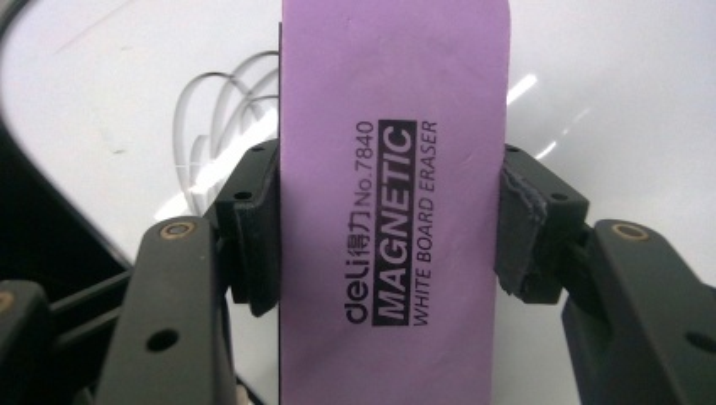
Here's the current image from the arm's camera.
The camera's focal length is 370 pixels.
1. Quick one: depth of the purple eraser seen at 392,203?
9.1 cm
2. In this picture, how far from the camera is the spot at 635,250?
6.6 cm
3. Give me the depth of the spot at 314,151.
8.8 cm
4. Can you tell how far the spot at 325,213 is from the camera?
9.0 cm
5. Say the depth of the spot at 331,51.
8.5 cm
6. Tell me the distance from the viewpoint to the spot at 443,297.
9.4 cm
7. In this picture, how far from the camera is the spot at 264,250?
7.7 cm
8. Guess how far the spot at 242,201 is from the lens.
7.5 cm
